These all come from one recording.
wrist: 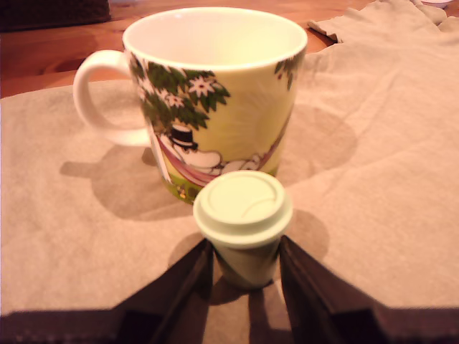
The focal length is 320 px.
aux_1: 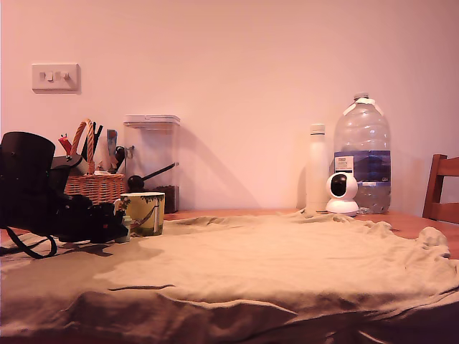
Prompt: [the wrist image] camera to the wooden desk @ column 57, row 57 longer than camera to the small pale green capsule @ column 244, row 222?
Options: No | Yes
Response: Yes

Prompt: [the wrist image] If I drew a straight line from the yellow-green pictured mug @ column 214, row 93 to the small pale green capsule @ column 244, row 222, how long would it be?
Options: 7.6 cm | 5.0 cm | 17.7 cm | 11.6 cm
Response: 5.0 cm

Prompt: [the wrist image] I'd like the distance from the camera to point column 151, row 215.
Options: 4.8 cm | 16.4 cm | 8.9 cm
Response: 16.4 cm

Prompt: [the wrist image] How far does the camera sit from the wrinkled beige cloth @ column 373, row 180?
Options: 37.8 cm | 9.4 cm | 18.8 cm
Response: 18.8 cm

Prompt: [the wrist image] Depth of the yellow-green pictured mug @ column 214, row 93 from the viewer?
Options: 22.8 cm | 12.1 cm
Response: 12.1 cm

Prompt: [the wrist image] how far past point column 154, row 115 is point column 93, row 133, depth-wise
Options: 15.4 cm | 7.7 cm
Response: 7.7 cm

